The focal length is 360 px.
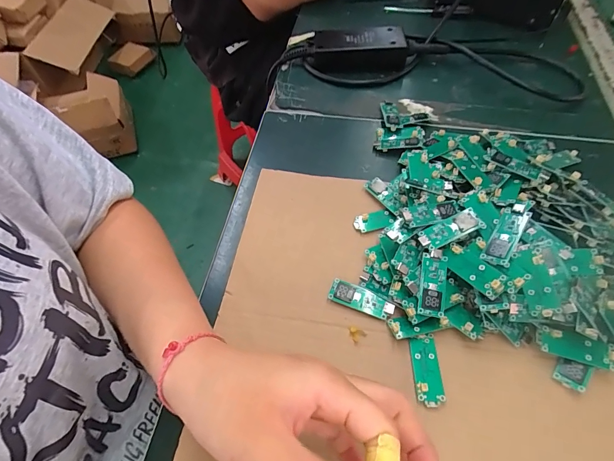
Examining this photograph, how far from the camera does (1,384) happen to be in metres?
0.166

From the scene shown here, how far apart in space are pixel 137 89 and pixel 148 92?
49 mm

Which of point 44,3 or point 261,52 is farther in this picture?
point 44,3

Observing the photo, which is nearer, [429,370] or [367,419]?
[367,419]

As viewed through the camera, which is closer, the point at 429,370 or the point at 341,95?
the point at 429,370

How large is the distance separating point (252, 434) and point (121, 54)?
1.803 m

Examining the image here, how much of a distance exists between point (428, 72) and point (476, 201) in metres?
0.239

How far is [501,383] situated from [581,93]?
0.376 meters

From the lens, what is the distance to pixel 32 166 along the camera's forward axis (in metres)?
0.223

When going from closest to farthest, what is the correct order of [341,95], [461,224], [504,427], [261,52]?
[504,427] < [461,224] < [341,95] < [261,52]

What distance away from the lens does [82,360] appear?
8.27 inches

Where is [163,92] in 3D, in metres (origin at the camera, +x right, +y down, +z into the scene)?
(-0.593, -0.569, 1.467)

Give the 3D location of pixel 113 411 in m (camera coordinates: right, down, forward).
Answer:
(-0.136, 0.127, 0.250)

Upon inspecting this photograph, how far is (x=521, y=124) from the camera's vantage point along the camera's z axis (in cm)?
40.1

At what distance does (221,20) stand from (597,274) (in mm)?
692

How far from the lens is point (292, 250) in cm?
31.5

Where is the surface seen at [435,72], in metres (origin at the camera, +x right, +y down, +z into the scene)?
(0.164, -0.202, 0.453)

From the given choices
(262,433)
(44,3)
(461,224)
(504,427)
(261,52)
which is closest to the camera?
(262,433)

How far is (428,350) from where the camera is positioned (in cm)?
26.4

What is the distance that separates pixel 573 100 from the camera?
419 mm

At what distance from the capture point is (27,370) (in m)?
0.176

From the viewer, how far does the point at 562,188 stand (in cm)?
31.7

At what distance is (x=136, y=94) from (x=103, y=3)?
1.256 feet
